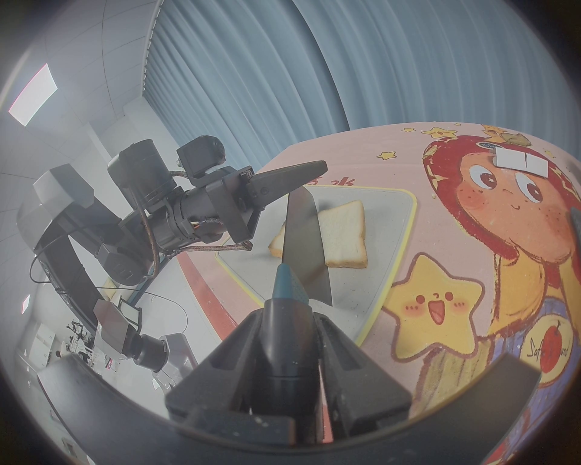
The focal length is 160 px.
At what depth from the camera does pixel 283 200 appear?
281 millimetres

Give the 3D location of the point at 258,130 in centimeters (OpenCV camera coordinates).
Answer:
(-29.3, -93.3, 127.4)

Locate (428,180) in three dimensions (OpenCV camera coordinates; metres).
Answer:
(0.181, -0.068, 0.159)

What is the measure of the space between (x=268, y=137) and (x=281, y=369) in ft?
5.071

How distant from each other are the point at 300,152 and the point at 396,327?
49.9cm

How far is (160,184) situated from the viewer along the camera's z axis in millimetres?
125

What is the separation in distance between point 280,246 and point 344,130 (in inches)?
40.17

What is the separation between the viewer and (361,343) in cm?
9.0

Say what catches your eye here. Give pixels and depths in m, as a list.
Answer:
- blade [306, 243]: 0.133 m

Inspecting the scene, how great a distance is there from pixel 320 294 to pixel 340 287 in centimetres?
2.4

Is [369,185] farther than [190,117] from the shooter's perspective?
No

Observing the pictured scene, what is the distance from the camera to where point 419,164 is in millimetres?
188

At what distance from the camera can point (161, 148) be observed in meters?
2.100

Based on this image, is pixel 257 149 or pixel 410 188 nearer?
pixel 410 188

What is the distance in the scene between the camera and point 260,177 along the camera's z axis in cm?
13.3

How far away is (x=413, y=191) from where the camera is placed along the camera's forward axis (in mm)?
161

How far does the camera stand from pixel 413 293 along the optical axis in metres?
0.096

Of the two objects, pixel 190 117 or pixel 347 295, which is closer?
pixel 347 295
